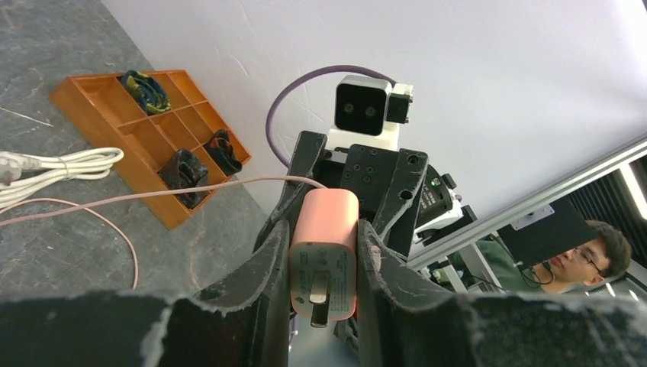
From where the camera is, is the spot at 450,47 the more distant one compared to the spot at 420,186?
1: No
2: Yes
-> 2
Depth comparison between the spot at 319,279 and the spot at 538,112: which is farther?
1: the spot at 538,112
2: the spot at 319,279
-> 1
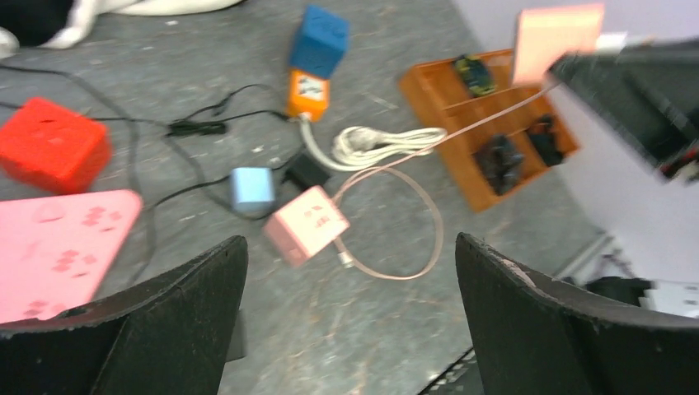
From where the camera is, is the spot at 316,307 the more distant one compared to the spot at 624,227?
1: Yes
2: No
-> 2
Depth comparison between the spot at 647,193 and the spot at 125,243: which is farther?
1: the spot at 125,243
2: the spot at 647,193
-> 2
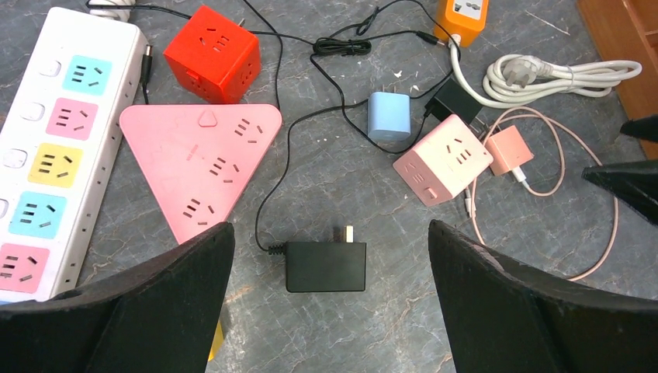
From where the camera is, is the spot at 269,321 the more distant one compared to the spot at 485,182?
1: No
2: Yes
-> 1
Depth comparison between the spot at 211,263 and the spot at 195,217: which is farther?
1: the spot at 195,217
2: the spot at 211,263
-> 1
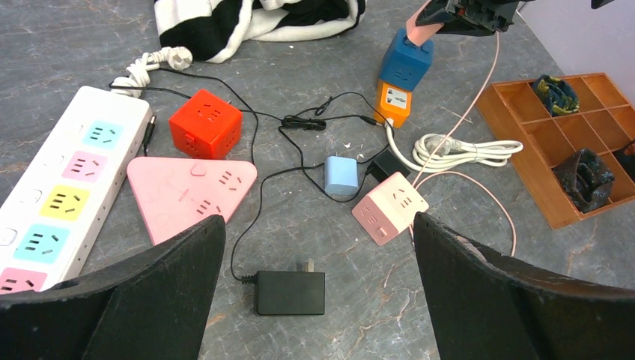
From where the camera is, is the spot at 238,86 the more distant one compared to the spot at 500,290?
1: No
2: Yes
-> 2
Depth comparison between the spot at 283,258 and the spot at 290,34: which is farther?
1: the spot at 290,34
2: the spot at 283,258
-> 1
